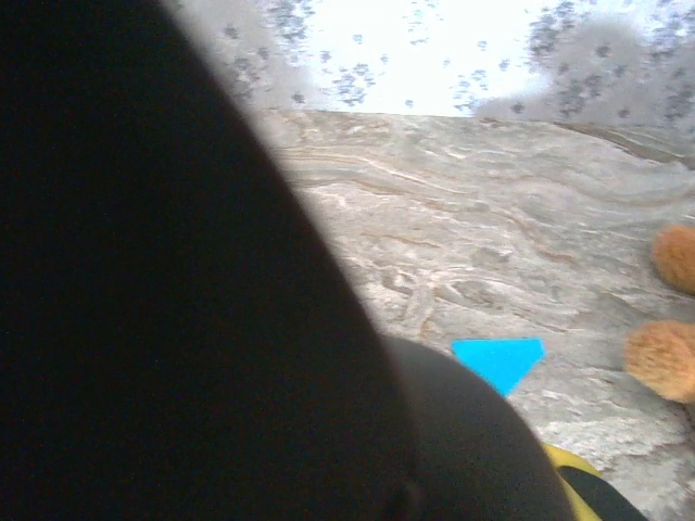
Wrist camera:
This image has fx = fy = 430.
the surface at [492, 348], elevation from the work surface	0 centimeters
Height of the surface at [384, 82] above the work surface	3 centimeters
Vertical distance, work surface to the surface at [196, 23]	9 centimeters
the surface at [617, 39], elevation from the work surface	9 centimeters
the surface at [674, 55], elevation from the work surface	8 centimeters
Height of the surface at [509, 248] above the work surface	0 centimeters
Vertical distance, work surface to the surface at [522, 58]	7 centimeters
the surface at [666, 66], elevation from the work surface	7 centimeters
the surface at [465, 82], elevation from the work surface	4 centimeters
